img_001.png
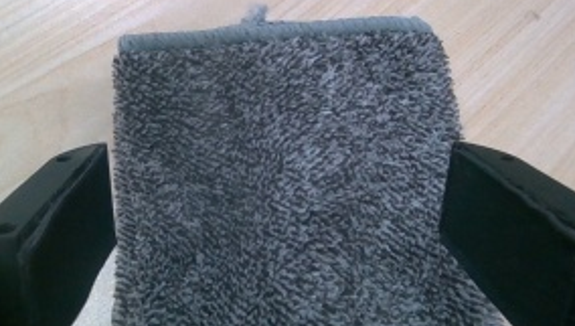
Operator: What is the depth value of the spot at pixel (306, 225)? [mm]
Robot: 129
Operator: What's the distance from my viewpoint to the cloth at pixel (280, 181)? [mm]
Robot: 132
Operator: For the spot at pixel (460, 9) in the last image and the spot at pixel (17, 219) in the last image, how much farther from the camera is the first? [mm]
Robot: 133
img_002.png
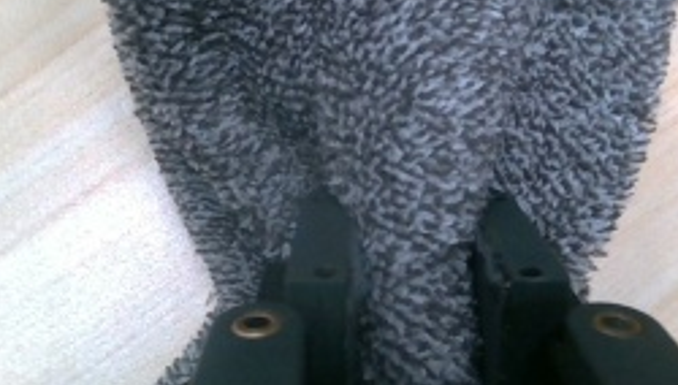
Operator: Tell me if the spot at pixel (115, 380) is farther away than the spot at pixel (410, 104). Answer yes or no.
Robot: yes
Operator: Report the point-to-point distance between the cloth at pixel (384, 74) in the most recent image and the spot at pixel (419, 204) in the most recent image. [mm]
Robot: 20
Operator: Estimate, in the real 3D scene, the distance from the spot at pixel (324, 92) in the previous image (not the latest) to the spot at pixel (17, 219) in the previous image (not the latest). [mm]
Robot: 100
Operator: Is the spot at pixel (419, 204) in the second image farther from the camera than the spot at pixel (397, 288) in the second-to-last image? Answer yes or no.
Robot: no
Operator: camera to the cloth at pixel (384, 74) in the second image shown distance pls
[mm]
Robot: 89
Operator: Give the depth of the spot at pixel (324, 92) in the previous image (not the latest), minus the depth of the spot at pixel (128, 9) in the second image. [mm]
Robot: 48
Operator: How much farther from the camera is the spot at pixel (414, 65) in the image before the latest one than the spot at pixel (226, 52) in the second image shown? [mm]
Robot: 51
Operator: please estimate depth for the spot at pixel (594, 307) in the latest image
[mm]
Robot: 72
